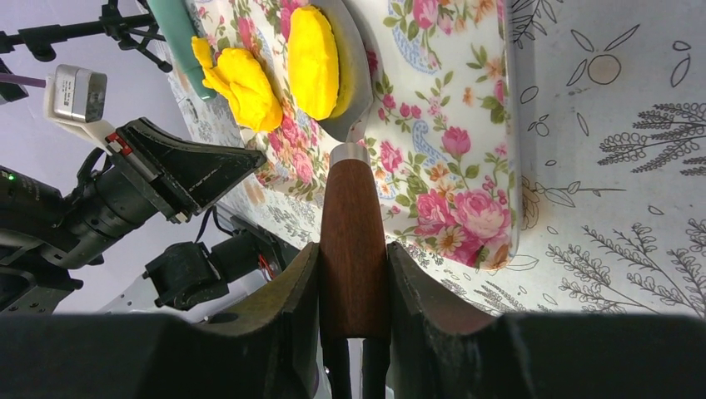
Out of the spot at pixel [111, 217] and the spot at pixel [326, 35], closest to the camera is the spot at pixel [326, 35].
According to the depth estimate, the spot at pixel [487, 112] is 14.6 cm from the camera.
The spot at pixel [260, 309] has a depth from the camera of 7.8 cm.
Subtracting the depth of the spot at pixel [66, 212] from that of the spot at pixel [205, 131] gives 26.1 cm.
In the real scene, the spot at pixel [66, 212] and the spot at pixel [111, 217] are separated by 3.7 cm, point to point.
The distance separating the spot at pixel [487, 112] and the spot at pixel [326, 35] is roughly 9.5 cm.
